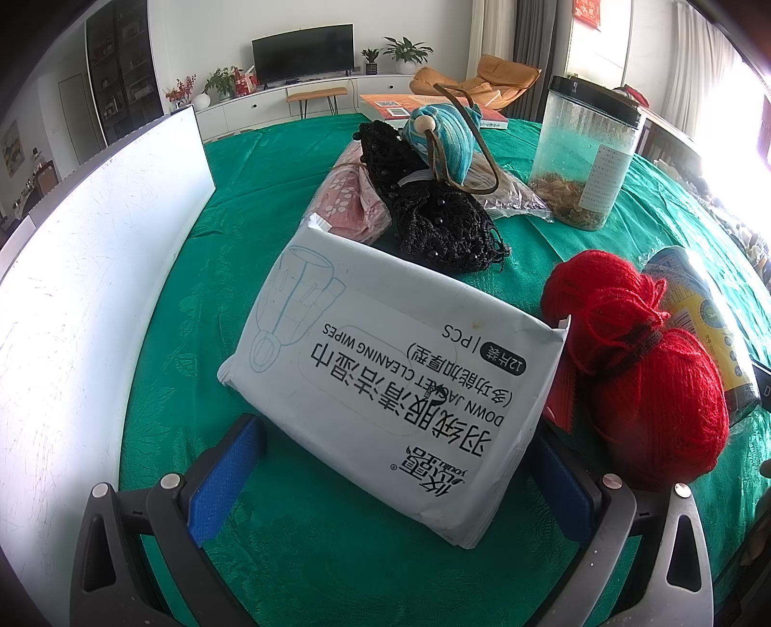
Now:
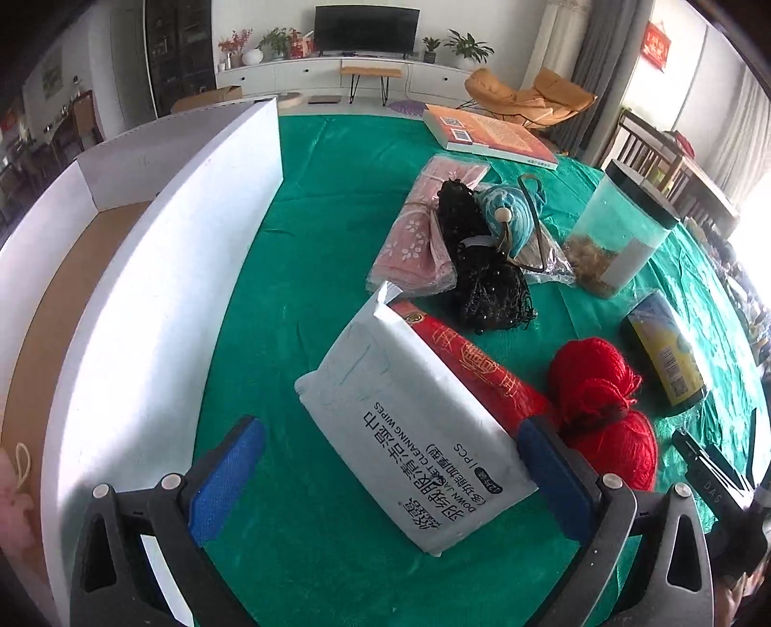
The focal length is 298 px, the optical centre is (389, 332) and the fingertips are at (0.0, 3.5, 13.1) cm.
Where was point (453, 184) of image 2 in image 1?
[370, 123]
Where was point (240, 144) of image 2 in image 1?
[150, 148]
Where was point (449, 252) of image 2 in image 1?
[380, 195]
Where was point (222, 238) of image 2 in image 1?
[138, 244]
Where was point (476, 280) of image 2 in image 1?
[413, 211]
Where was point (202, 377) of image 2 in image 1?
[121, 402]
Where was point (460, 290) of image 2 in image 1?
[397, 228]
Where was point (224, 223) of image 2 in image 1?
[140, 228]
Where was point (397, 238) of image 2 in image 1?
[321, 199]
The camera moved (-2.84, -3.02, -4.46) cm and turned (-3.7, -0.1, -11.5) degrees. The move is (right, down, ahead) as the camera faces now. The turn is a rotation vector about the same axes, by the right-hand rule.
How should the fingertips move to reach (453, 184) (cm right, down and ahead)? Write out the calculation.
Match in image 1: (370, 123)
Lens distortion: too large to triangulate
Estimated depth: about 17.8 cm
Right of the camera: about 4.2 cm
Down from the camera: about -9.8 cm
From the fingertips = (right, down, depth) - fingertips = (4.2, -9.8, 17.8) - (0.0, 3.5, 13.1) = (4.2, -13.3, 4.7) cm
Between the fingers? no
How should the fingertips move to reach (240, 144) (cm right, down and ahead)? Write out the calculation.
Match in image 1: (150, 148)
Lens distortion: too large to triangulate
Estimated depth: about 15.8 cm
Right of the camera: about -10.4 cm
Down from the camera: about -13.1 cm
From the fingertips = (right, down, depth) - fingertips = (-10.4, -13.1, 15.8) - (0.0, 3.5, 13.1) = (-10.4, -16.6, 2.7) cm
Between the fingers? no
